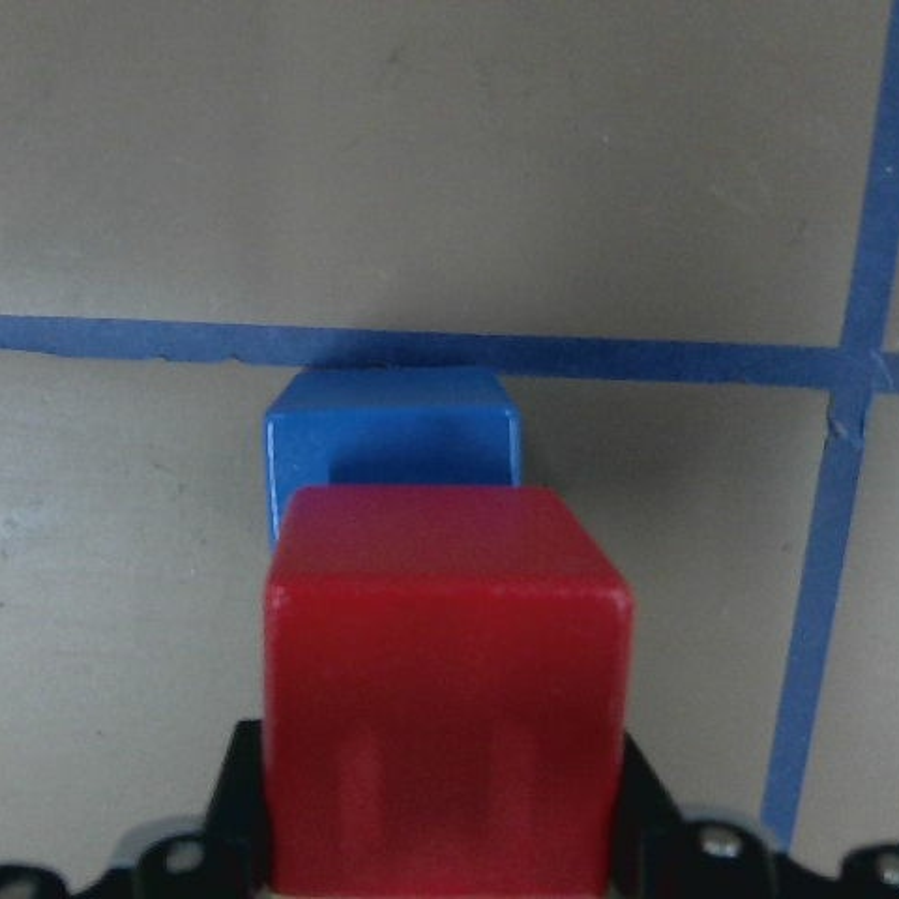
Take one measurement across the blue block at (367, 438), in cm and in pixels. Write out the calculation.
Actual size: about 4.9 cm
Edges: (267, 463), (511, 403)
Apparent size = sqrt((511 - 267)^2 + (463 - 403)^2) = 251 px
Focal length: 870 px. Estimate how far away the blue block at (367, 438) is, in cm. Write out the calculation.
Distance = focal length * actual size / apparent size = 870 * 4.9 / 251 = 17.0 cm
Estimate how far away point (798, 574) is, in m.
0.22
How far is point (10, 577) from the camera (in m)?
0.23
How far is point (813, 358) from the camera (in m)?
0.21
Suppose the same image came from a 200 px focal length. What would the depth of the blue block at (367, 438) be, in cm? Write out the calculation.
Distance = focal length * actual size / apparent size = 200 * 4.9 / 251 = 3.9 cm
